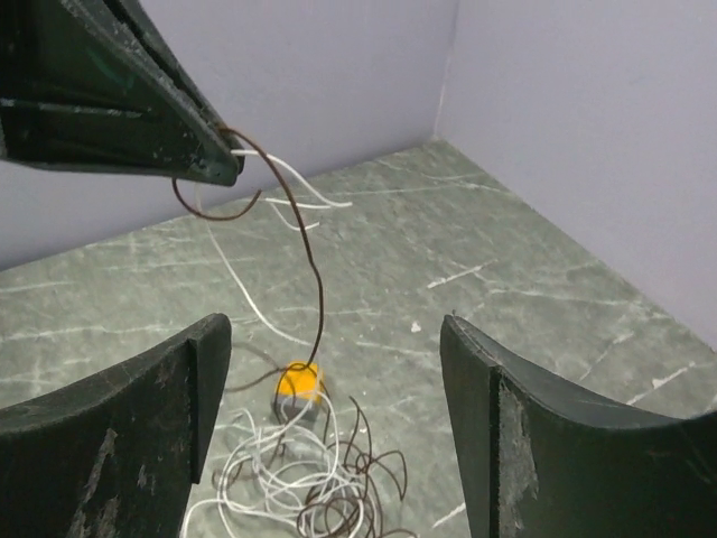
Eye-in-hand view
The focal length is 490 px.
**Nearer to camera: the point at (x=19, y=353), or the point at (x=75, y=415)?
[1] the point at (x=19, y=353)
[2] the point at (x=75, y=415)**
[2]

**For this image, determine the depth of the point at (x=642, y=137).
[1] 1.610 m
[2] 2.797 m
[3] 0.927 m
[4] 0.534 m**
[4]

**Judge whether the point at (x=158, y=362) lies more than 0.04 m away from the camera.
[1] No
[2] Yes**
[2]

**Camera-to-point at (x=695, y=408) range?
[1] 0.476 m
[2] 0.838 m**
[1]

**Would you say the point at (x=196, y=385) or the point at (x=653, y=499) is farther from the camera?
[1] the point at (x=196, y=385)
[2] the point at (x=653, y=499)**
[1]

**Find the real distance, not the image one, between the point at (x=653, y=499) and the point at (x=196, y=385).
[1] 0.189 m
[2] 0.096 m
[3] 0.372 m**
[2]

